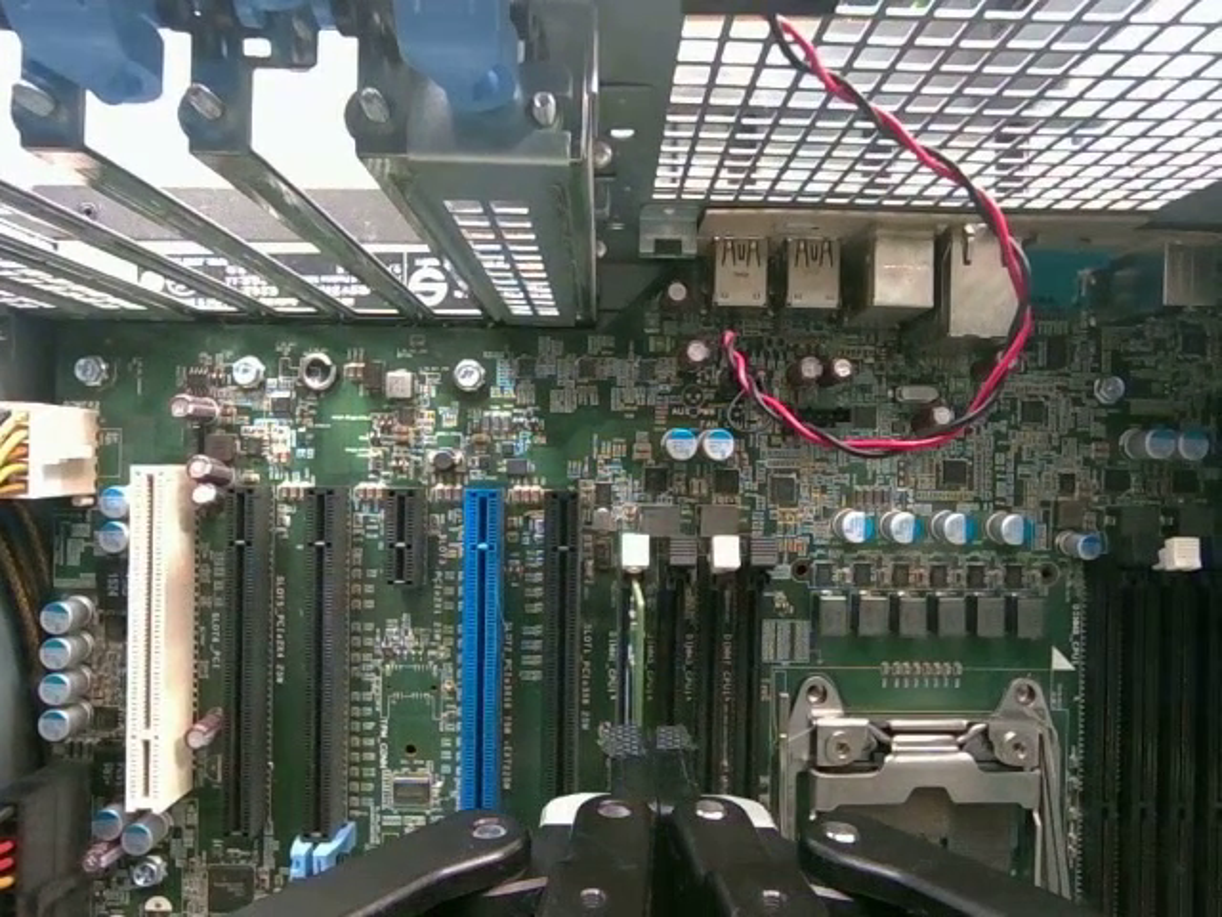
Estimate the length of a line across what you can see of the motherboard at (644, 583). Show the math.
True span ≈ 26.7 cm
Endpoints: (83, 597), (1085, 573)
Span in pixels = √((1085 - 83)² + (597 - 573)²) = 1002 px
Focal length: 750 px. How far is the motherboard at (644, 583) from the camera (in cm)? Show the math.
Depth = focal length × true span / span in pixels = 750 × 26.7 / 1002 = 20.0 cm
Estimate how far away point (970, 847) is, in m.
0.197
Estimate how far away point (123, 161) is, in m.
0.098
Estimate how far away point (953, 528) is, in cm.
19.3
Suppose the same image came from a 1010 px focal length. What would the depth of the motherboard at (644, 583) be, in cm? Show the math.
Depth = focal length × true span / span in pixels = 1010 × 26.7 / 1002 = 26.9 cm
